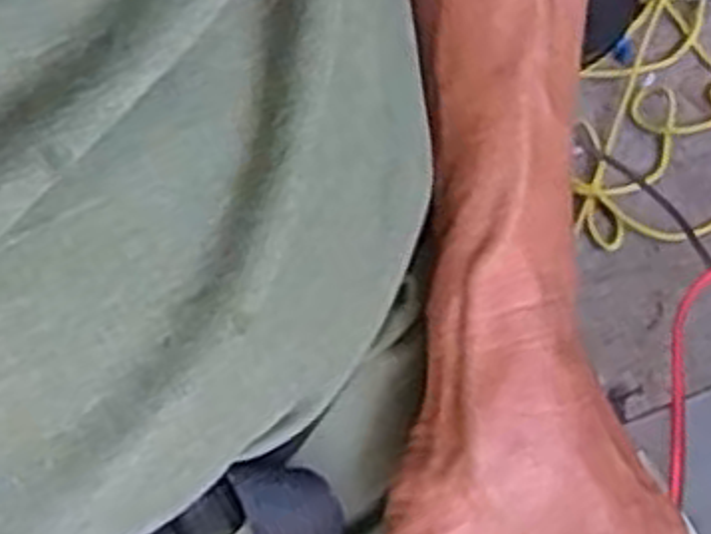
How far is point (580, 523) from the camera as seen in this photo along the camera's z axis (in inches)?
13.08

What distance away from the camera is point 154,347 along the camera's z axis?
27.2cm

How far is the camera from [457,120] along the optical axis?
34.7cm

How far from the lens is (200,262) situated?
0.905 feet

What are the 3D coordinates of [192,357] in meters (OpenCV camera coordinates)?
(-0.033, 0.020, 0.270)

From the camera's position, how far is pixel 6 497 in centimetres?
27.4

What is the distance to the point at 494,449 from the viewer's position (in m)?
0.33

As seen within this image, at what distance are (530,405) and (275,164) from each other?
4.15 inches

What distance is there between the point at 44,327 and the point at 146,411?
27mm

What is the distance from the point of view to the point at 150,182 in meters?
0.27

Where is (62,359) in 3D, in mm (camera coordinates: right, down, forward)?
(-58, 20, 266)

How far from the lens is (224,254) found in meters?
0.27

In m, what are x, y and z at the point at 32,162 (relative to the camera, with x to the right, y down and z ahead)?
(-0.057, -0.019, 0.243)

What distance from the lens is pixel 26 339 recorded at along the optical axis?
10.32 inches
